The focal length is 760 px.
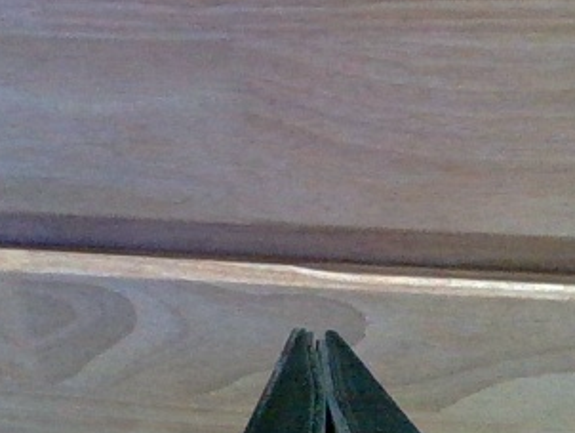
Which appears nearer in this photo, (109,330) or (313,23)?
(313,23)

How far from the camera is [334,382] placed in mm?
87

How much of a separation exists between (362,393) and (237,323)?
0.265 metres

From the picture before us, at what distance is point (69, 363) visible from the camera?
0.371 meters

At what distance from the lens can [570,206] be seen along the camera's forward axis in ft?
0.990

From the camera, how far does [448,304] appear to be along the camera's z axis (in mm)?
333

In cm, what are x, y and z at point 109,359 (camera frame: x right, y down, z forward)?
(-8.7, 6.9, 36.7)

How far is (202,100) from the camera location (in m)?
0.283

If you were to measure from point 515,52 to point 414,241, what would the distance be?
0.308ft

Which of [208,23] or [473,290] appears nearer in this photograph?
[208,23]

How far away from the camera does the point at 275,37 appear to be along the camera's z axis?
0.873 feet

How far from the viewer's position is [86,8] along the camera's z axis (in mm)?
263

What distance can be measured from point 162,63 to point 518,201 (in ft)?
0.483

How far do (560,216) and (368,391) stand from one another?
24.0cm

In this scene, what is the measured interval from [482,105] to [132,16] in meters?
0.130

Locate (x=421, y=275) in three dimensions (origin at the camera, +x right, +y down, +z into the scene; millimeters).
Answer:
(58, 25, 333)

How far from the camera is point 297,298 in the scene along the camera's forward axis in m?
0.336

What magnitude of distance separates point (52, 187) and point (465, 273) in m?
0.180

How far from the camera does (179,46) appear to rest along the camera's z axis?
27.0 cm

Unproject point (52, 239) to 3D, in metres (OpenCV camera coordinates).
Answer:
(-0.107, 0.010, 0.340)

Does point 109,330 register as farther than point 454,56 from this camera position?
Yes
